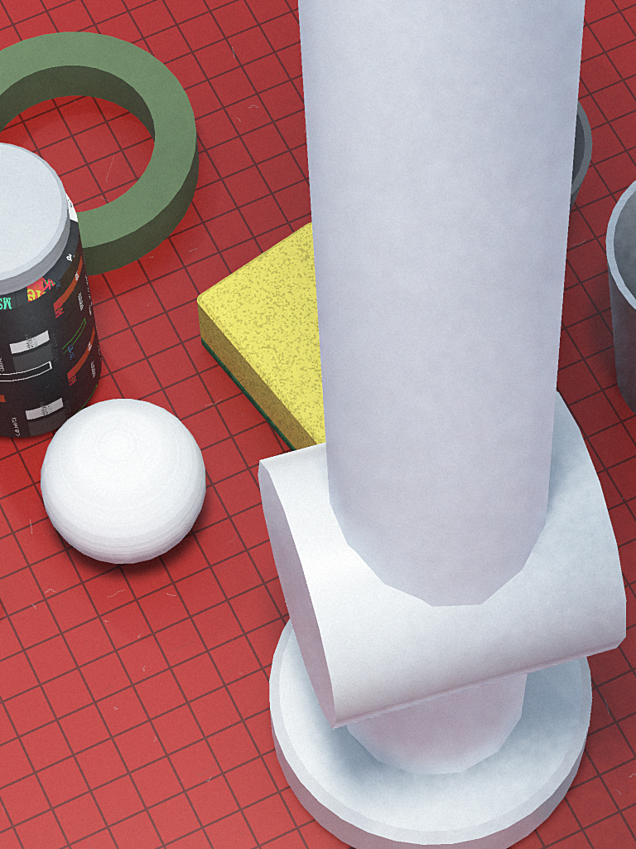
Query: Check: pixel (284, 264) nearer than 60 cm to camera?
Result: no
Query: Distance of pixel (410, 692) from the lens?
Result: 94.3 cm
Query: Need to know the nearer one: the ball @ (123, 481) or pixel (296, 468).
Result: pixel (296, 468)
